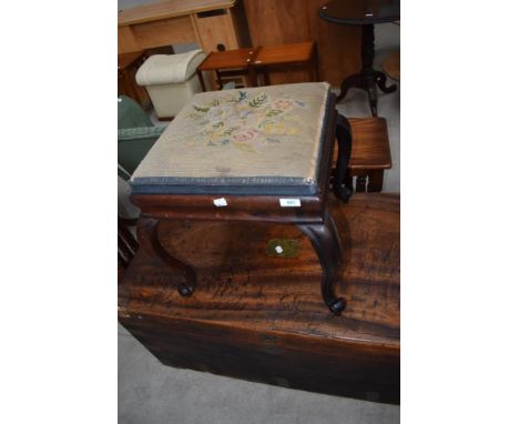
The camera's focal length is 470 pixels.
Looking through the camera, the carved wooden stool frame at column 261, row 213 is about 43.0in away.
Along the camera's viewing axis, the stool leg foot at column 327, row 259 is 43.6in out.
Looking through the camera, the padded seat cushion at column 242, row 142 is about 44.6in away.
